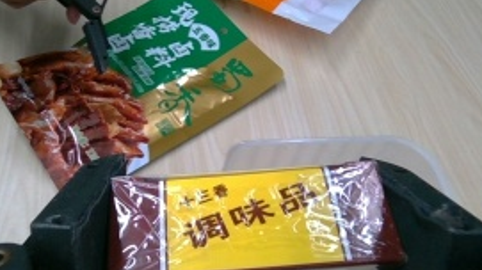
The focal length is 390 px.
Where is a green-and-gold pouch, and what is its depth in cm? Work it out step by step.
Location: (182, 64)
Endpoints: (27, 135), (244, 35)
Size in the image = √((244 - 27)² + (135 - 35)²) = 239 px
Actual size ≈ 22.5 cm
Depth = focal length × actual size / size in the image = 390 × 22.5 / 239 = 36.7 cm
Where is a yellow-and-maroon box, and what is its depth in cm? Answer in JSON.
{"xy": [253, 222], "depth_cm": 7.4}
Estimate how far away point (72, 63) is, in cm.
35.5
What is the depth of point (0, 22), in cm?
39.1
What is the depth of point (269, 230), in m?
0.073
